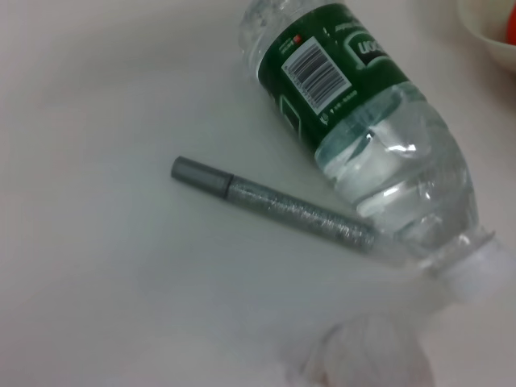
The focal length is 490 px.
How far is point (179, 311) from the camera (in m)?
0.24
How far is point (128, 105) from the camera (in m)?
0.28
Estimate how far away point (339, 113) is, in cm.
21.9
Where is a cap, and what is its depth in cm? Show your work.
Location: (479, 274)
Opposite edges: (468, 255), (493, 294)
Size in pixels = √((493 - 468)² + (294 - 255)²) = 46 px
Actual size ≈ 2.0 cm
Distance = focal length · actual size / size in pixels = 490 · 2.0 / 46 = 21.3 cm
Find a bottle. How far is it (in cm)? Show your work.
Location: (391, 157)
Opposite edges: (328, 178), (429, 104)
Size in pixels = √((429 - 328)² + (178 - 104)²) = 125 px
Actual size ≈ 5.6 cm
Distance = focal length · actual size / size in pixels = 490 · 5.6 / 125 = 22.0 cm
